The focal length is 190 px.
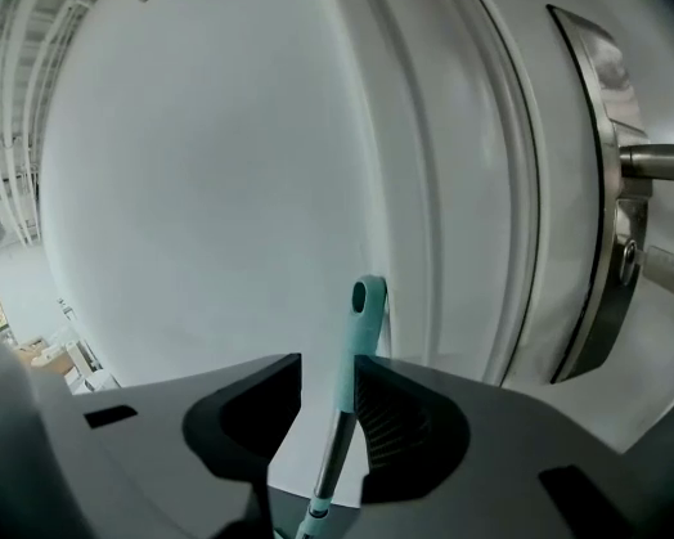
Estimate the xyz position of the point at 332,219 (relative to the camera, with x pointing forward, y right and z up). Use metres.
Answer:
(0.118, -0.003, 0.031)

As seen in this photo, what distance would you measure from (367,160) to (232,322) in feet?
0.595

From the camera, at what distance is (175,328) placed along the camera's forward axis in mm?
215

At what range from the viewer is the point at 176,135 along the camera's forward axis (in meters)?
0.119

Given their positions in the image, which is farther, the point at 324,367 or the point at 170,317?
the point at 170,317

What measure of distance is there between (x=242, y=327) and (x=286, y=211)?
0.121 metres

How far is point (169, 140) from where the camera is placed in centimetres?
12.2

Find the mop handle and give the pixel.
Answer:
(362, 331)

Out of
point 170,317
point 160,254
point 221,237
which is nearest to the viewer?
point 221,237

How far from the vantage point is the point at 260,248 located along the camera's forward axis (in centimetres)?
13.7

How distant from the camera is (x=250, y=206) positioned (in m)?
0.127

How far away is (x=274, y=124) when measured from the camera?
10.3 cm

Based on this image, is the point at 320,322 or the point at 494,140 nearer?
the point at 494,140

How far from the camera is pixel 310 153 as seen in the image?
0.106 m

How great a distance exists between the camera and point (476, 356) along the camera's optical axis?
12.4cm

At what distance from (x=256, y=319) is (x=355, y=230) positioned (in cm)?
11.7

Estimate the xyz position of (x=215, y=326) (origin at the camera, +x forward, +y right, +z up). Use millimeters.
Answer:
(184, -129, -62)

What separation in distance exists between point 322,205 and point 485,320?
13.3 cm
